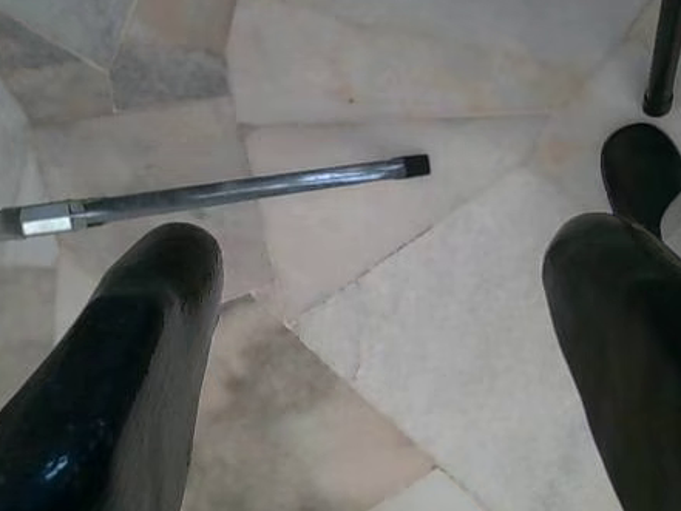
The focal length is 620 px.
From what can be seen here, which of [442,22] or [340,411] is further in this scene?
[340,411]

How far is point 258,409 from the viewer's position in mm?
754

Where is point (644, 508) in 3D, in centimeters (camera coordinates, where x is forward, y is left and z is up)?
(7.8, -3.7, -3.1)

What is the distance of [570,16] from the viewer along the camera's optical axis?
57.1cm

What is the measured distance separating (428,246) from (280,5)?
304mm

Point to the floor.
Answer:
[351, 156]

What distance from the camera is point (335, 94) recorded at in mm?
654

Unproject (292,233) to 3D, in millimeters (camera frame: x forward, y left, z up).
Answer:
(699, 53, 24)

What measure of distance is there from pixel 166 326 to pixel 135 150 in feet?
2.40

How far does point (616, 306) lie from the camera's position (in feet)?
0.26

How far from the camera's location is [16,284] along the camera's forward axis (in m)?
0.86

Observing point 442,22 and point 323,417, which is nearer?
point 442,22

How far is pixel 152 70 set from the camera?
0.72m

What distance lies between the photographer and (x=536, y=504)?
66.0 cm

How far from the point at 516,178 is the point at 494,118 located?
64mm

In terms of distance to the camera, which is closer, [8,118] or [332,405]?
[332,405]

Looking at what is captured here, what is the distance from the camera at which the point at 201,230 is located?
0.327ft

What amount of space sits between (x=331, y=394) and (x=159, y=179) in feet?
1.07
